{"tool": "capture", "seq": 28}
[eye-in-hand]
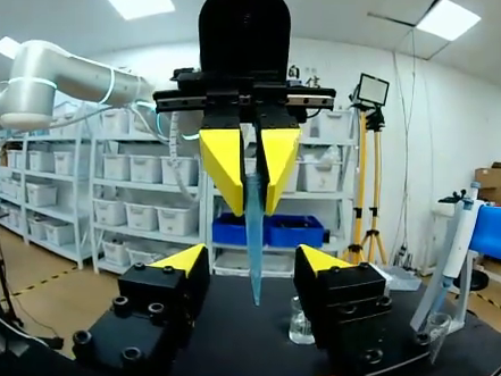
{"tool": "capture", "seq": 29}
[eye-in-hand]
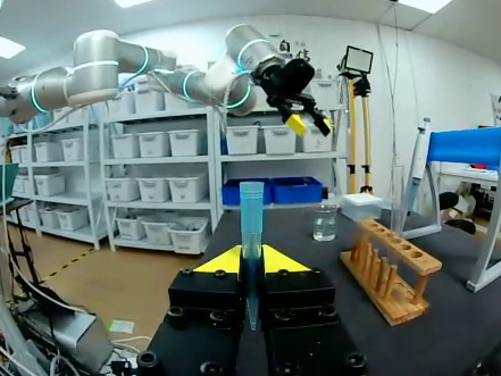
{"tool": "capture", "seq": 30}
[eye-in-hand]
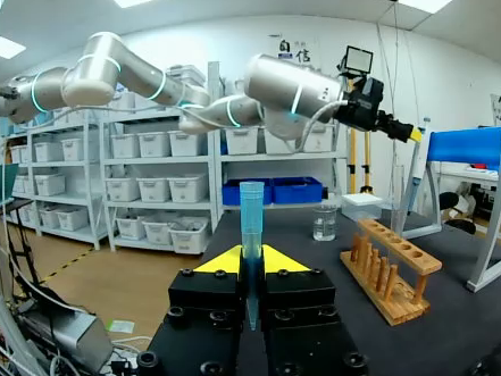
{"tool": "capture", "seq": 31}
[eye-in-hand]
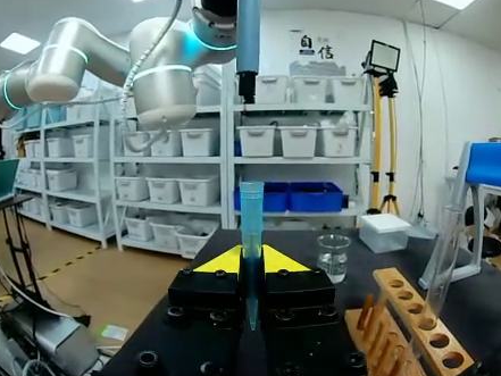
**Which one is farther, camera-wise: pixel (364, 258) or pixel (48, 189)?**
pixel (48, 189)

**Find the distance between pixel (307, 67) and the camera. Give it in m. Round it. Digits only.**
2.2

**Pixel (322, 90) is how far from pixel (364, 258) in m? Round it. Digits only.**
1.6

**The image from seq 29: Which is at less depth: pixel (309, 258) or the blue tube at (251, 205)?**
blue tube at (251, 205)

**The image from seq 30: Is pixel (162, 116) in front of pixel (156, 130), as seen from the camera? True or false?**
true

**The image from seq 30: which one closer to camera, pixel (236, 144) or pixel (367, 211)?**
pixel (367, 211)

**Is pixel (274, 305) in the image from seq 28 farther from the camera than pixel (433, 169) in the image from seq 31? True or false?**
false

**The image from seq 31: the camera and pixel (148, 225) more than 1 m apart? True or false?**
true

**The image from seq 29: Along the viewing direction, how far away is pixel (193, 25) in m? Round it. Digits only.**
2.3

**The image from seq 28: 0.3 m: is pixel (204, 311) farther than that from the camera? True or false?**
true

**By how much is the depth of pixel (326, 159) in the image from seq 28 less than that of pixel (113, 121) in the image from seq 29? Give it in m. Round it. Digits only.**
0.4

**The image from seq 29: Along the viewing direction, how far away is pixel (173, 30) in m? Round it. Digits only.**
2.4

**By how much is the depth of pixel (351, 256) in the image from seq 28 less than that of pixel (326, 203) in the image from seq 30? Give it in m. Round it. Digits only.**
0.3

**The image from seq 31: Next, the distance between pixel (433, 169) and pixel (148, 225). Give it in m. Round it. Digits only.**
3.1

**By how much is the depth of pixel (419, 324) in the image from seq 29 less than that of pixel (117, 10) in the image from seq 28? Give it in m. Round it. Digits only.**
1.4

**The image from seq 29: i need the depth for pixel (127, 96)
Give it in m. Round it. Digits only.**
2.0

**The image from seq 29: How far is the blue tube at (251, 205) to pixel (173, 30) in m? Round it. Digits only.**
3.1

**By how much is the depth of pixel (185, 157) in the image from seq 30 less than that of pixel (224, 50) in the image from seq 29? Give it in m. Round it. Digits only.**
0.3

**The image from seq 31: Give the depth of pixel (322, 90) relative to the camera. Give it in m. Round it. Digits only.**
1.7

